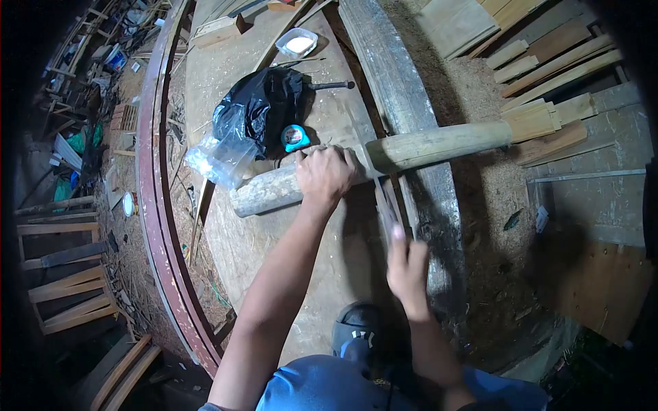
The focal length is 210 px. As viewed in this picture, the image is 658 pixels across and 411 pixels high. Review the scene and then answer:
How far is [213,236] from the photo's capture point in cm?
47.6

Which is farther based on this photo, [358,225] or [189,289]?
[189,289]

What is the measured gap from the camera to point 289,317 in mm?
280

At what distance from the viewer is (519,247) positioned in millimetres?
1031

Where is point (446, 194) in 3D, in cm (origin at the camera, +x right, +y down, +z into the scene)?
(27.1, -4.1, 47.4)

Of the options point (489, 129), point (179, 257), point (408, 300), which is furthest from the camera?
point (179, 257)

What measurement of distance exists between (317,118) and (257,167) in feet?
0.61

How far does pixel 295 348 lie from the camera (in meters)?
0.49

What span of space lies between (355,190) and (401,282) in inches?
9.68

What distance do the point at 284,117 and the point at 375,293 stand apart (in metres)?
0.46

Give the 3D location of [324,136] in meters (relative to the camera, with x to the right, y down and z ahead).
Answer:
(-0.028, -0.175, 0.471)

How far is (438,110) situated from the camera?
0.99 meters

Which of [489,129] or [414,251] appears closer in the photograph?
[414,251]

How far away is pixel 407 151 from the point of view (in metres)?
0.40

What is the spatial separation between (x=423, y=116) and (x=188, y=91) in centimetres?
69.2

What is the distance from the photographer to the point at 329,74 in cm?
45.8

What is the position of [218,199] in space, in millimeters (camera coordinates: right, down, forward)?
(-299, -30, 472)

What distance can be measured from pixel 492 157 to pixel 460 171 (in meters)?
0.30

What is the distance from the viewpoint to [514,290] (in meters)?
1.11

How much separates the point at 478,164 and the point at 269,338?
1209 millimetres

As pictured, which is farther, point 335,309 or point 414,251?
point 335,309

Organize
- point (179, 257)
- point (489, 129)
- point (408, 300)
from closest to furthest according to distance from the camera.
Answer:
1. point (408, 300)
2. point (489, 129)
3. point (179, 257)

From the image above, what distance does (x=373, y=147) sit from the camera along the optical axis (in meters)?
0.40
